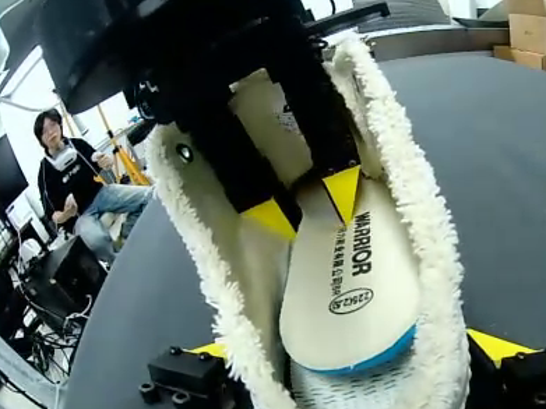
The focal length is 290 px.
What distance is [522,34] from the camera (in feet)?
3.44

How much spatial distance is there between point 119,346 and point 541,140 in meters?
0.37

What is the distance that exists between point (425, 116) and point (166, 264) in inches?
11.32

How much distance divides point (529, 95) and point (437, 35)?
5.211 feet

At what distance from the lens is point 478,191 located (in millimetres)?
151

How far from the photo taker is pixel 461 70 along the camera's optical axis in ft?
1.38

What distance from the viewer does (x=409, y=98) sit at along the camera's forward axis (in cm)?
34.2

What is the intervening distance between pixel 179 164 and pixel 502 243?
16.0cm

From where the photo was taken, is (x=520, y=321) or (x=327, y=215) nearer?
(x=520, y=321)

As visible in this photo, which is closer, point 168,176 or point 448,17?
point 168,176

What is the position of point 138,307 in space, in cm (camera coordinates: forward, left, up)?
(18.4, 9.9, -6.8)

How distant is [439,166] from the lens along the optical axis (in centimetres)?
18.8

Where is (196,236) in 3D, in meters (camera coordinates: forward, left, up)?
(0.113, 0.031, -0.012)

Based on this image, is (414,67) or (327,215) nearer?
(327,215)

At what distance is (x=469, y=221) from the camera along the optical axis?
0.14 metres

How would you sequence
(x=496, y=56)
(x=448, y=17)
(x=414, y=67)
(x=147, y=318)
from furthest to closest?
(x=448, y=17) → (x=496, y=56) → (x=414, y=67) → (x=147, y=318)

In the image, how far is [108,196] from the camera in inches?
71.39

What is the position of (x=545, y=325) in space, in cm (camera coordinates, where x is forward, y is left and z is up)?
(7.1, -10.4, -4.9)

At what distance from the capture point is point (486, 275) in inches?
4.10

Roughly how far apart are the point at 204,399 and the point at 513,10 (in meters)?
2.11

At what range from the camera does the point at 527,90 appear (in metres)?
0.28

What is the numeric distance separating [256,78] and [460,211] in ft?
0.43

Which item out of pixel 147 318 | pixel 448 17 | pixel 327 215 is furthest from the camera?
pixel 448 17
